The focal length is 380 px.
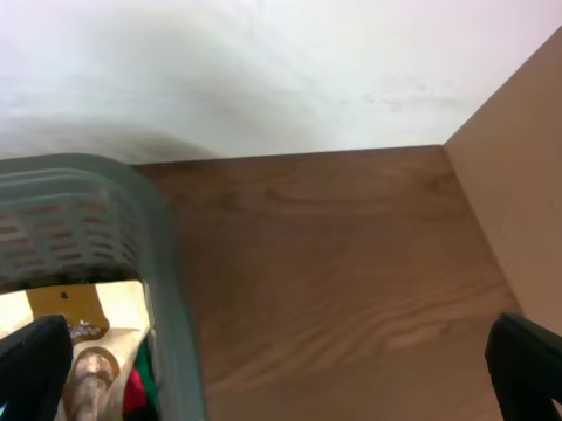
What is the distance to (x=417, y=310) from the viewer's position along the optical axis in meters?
0.596

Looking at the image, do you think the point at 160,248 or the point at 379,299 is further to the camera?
the point at 379,299

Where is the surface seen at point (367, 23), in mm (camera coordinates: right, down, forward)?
(104, -224, 453)

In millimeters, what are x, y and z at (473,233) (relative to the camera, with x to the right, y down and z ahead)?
(353, 42, 690)

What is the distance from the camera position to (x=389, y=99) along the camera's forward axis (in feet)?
1.985

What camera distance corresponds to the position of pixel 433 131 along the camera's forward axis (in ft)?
2.377

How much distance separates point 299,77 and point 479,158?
390mm

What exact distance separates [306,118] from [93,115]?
0.306 meters

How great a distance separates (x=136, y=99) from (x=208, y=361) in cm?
35.3

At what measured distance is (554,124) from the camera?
1.790ft

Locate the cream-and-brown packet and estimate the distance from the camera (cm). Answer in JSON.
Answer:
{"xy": [64, 306], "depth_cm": 35.1}

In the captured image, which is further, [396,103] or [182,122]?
[396,103]

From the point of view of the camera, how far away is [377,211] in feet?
2.192

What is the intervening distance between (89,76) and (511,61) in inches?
23.47

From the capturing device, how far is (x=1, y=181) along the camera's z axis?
271 mm

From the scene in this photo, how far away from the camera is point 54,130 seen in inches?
19.66

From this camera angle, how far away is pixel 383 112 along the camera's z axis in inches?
25.03

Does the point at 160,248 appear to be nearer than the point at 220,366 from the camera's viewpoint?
Yes
